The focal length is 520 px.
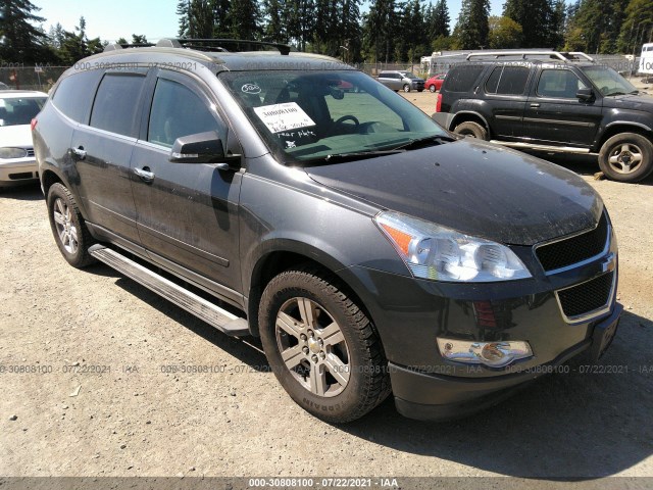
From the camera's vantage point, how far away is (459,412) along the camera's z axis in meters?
2.46

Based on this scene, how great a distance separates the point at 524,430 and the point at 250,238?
1830mm

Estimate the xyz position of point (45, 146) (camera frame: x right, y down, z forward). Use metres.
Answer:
(-2.73, -0.96, 5.05)

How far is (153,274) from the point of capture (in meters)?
3.97

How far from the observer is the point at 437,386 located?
2.38 metres

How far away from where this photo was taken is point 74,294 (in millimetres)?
4609

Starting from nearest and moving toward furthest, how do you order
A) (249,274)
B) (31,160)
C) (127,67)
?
(249,274) → (127,67) → (31,160)

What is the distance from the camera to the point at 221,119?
315 cm

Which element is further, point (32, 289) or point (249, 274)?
point (32, 289)

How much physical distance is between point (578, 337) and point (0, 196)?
8763 millimetres

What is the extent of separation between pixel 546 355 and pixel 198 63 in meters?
2.70

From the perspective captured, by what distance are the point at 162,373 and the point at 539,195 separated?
2.55 m

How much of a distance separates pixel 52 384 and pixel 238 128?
2013 millimetres

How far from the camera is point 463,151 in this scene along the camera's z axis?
3.40 metres

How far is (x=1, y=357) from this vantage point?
3.62m

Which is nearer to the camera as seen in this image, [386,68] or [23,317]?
[23,317]

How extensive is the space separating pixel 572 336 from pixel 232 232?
1908 millimetres

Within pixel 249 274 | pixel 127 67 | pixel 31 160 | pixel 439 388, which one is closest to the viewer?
pixel 439 388

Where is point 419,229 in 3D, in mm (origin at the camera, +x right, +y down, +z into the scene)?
(430, -73, 2393)

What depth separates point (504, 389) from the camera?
2.43 metres

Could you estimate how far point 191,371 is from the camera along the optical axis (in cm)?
344

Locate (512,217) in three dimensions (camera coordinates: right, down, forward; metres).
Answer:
(0.90, -0.13, 2.51)

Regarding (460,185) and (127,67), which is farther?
(127,67)
